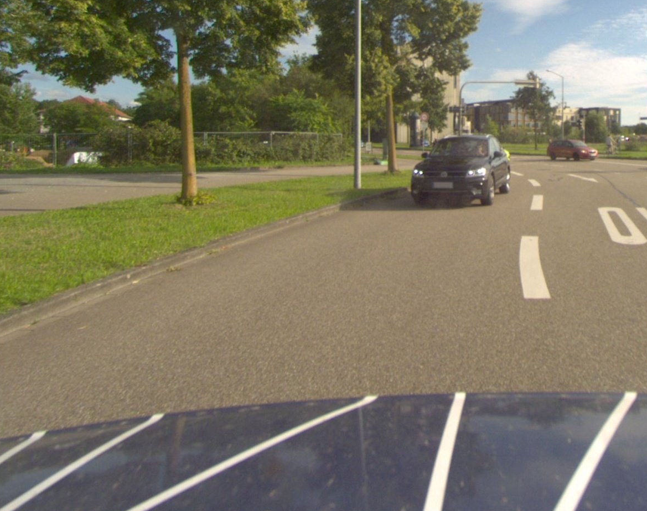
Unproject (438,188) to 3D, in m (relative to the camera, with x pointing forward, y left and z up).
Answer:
(10.72, -2.49, 1.38)

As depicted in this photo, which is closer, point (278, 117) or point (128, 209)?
point (128, 209)

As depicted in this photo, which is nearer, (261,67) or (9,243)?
(9,243)

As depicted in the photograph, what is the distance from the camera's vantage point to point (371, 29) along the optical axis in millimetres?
16790

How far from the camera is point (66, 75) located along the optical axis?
8.94m

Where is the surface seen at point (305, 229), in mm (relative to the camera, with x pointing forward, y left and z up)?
(9984, 243, 497)

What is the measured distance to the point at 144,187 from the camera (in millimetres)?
17286

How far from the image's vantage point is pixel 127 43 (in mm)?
8857

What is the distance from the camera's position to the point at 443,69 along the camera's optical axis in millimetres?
20243

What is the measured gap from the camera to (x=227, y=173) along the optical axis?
2221 cm

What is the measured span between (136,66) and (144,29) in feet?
6.74

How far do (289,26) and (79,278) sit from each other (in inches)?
246

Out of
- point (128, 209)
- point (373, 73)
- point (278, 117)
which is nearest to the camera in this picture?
point (128, 209)

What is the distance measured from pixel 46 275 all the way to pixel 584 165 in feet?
88.6

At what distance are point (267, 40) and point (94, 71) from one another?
335 cm

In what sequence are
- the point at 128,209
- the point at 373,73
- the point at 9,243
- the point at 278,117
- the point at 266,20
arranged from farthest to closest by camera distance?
the point at 278,117 > the point at 373,73 > the point at 128,209 > the point at 266,20 > the point at 9,243

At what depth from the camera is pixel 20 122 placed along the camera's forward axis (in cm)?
8203

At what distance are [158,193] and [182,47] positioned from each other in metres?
5.83

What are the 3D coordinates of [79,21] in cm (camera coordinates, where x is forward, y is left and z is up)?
(819, 354, 353)

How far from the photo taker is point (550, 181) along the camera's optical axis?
17.8 m

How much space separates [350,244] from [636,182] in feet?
42.3

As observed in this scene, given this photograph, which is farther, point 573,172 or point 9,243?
point 573,172

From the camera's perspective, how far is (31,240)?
9666 mm
